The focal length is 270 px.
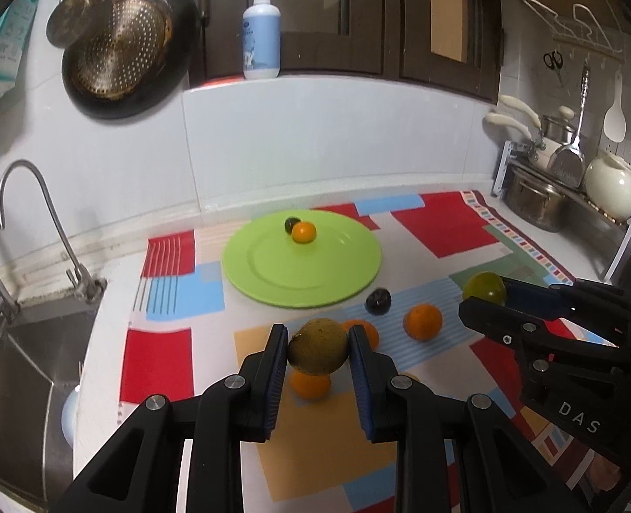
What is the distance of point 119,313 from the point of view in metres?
0.288

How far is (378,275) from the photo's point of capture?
1.153 feet

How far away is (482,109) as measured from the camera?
18.43 inches

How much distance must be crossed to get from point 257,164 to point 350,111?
0.592ft

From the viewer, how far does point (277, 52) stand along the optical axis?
1.066 ft

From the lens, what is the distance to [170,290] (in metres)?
0.323

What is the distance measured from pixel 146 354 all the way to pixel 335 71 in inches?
20.94

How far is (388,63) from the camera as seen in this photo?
1.390 feet

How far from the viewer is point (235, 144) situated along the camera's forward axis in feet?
1.252

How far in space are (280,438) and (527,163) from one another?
734 mm

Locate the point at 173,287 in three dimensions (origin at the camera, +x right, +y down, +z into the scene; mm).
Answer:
(-194, 42, 327)

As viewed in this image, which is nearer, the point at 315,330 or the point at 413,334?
the point at 315,330

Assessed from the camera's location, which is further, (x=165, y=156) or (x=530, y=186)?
(x=530, y=186)

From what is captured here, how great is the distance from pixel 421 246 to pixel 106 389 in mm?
477

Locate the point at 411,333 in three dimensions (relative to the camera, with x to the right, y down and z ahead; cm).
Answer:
(9.9, 7.9, 25.6)

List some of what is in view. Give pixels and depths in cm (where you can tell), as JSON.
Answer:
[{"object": "sink", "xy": [11, 361]}, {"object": "brownish-yellow fruit", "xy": [317, 346], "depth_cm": 10.4}, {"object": "dark plum", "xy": [378, 300], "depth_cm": 28.3}, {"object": "dark fruit", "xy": [291, 223], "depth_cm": 40.7}, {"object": "green plate", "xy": [277, 269], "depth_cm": 35.4}, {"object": "soap bottle", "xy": [261, 34]}]

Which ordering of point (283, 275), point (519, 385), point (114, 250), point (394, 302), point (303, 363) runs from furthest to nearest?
point (114, 250) > point (283, 275) > point (394, 302) > point (519, 385) > point (303, 363)

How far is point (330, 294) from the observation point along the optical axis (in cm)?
30.1
